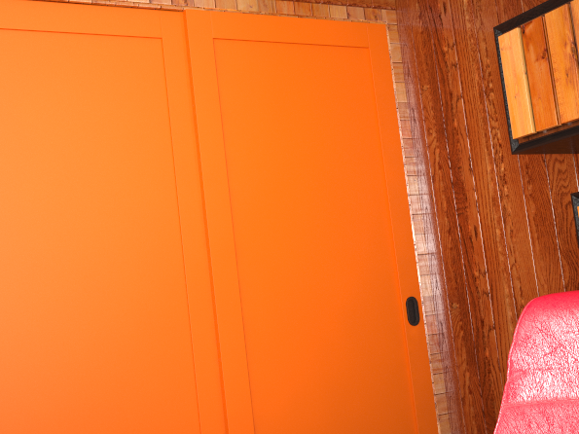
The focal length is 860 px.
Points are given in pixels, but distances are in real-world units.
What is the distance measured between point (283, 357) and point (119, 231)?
0.73 m

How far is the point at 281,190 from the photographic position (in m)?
3.13

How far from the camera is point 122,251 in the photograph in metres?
2.84

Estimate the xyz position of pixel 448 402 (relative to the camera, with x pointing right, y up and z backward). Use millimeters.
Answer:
(610, -712, -3321)

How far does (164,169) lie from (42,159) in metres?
0.41

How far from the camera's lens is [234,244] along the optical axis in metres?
3.00

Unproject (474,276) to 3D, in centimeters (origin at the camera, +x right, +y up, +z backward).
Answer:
(68, -22, -315)

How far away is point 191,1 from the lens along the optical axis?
3.06m

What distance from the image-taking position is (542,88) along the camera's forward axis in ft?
7.86

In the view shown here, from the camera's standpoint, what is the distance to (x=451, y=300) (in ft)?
10.8

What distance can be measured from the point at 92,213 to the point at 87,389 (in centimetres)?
56

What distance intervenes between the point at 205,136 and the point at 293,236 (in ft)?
1.58

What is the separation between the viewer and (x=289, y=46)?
3242mm

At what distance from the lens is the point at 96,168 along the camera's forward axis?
284 centimetres

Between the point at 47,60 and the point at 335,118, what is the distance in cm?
108

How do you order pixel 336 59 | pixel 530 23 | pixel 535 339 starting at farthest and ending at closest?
pixel 336 59, pixel 530 23, pixel 535 339

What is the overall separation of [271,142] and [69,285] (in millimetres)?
895

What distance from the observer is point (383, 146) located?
3.37 m

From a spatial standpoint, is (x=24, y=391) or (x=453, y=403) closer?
(x=24, y=391)

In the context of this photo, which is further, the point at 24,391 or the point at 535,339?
the point at 24,391

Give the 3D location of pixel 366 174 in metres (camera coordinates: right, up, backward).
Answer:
(0.30, 0.16, -3.32)

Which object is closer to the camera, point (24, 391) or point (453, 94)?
point (24, 391)

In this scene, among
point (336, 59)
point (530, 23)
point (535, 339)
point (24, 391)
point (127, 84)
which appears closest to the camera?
point (535, 339)
